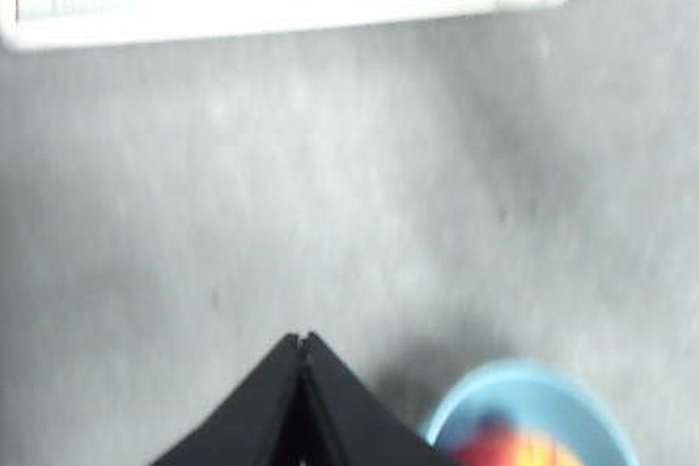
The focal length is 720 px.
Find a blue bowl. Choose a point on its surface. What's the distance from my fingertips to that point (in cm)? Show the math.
Where the fingertips would meet: pixel (306, 384), depth ≈ 12.3 cm
Blue bowl: pixel (519, 393), depth ≈ 36.5 cm
Forward = object depth − fingertip depth = 36.5 − 12.3 = 24.2 cm
Right of the fingertips ≈ 11.0 cm
Down from the fingertips ≈ 6.3 cm
Total distance = √(forward² + right² + down²) = √(24.2² + 11.0² + 6.3²) = 27.3 cm
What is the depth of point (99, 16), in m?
0.361
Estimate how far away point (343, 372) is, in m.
0.111
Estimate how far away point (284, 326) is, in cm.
36.8
